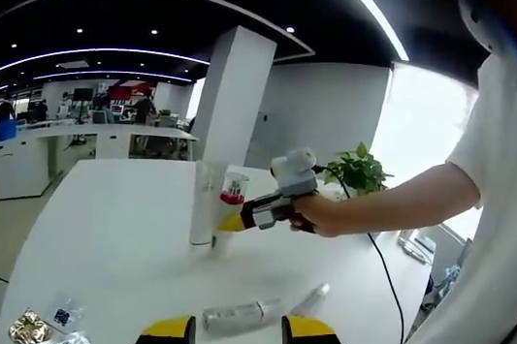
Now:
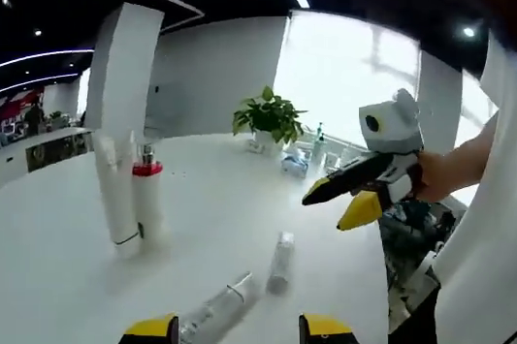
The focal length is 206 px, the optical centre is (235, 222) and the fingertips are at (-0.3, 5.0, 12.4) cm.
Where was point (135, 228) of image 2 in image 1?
[209, 238]
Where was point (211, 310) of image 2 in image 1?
[236, 312]
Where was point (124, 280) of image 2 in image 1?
[184, 273]
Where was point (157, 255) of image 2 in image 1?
[220, 262]
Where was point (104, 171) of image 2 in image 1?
[199, 188]
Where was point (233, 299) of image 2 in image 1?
[256, 314]
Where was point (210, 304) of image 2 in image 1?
[237, 308]
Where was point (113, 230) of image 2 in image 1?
[193, 232]
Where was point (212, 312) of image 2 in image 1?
[237, 314]
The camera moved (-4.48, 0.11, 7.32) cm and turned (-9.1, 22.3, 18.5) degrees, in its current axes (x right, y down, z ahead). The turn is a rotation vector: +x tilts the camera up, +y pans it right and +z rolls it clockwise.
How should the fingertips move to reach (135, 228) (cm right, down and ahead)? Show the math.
Same point in image 1: (209, 238)
Lens distortion: too large to triangulate
Depth by eye ≈ 28.3 cm
Right of the camera ≈ -15.2 cm
Down from the camera ≈ 0.8 cm
From the fingertips = (right, down, depth) - fingertips = (-15.2, 0.8, 28.3) - (-0.3, 5.0, 12.4) = (-14.9, -4.2, 15.9) cm
If I closed now, would that point be between the fingertips? no
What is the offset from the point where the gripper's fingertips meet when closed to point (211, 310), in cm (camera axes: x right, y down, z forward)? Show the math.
Same point in image 1: (236, 312)
Lens distortion: too large to triangulate
Depth by eye ≈ 20.2 cm
Right of the camera ≈ -2.5 cm
Down from the camera ≈ 9.3 cm
From the fingertips = (right, down, depth) - fingertips = (-2.5, 9.3, 20.2) - (-0.3, 5.0, 12.4) = (-2.2, 4.3, 7.8) cm
If I closed now, would that point be between the fingertips? no
